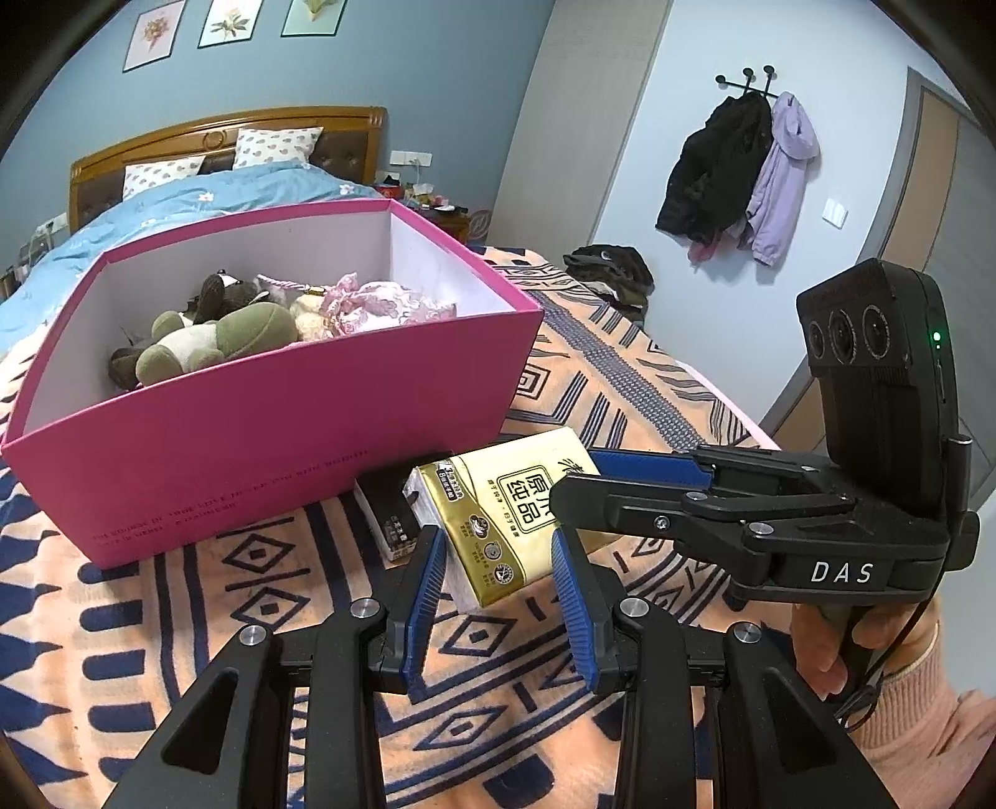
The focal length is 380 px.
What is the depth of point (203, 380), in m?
0.110
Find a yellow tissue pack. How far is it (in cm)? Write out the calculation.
Position in the image: (489, 495)
Edges: (485, 448), (544, 576)
Size in the image = √((544 - 485)² + (576 - 448)²) = 141 px
Physical size ≈ 5.0 cm
Distance = focal length × physical size / size in the image = 380 × 5.0 / 141 = 13.5 cm
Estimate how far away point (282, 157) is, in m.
1.148
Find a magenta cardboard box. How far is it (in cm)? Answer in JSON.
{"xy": [192, 478], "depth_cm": 13.3}
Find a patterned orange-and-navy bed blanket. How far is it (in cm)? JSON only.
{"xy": [499, 723], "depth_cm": 14.6}
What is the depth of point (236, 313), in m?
0.204
